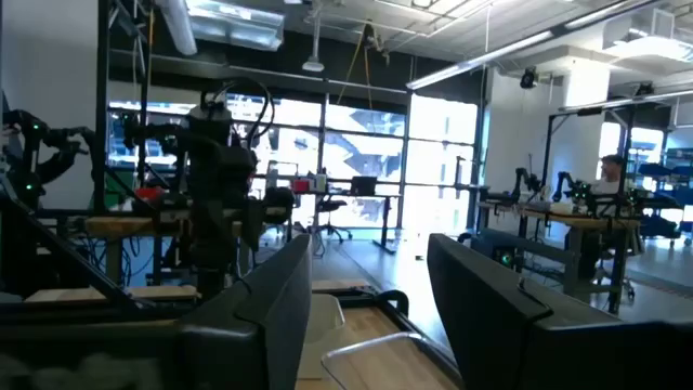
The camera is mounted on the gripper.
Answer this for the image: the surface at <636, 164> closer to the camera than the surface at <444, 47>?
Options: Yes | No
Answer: Yes
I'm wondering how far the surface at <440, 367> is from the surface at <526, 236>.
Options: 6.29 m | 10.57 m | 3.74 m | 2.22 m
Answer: 3.74 m
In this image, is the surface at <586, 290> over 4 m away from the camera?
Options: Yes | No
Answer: No
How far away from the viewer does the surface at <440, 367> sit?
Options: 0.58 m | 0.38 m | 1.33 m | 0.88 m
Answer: 0.58 m
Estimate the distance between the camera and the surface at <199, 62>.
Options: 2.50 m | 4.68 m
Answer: 4.68 m
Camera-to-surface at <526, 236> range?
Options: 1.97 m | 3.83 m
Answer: 3.83 m
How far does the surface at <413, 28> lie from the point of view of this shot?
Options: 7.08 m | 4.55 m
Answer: 4.55 m
